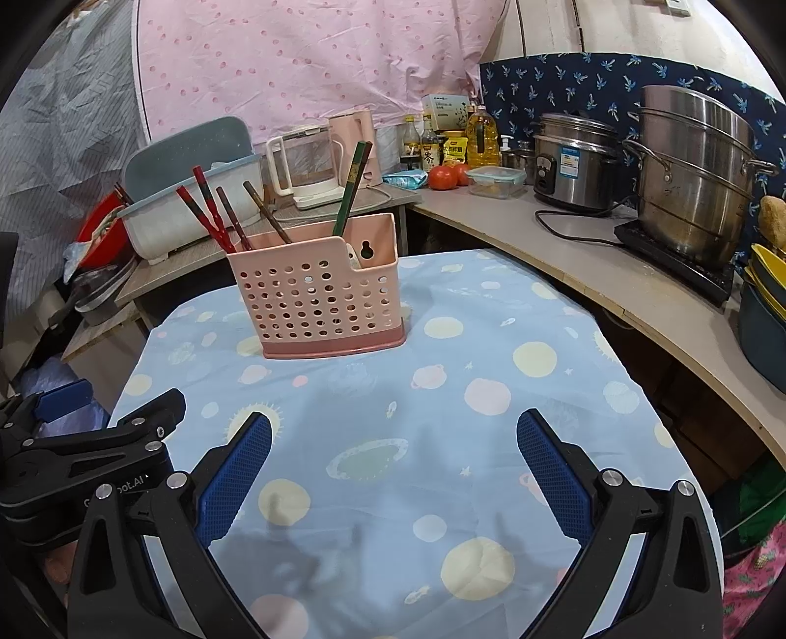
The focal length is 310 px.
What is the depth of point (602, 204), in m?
0.619
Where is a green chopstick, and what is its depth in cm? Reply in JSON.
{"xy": [364, 147], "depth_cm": 22.5}
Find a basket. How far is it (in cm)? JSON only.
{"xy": [309, 304], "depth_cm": 32.8}
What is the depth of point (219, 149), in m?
0.676
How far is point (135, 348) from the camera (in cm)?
60.6
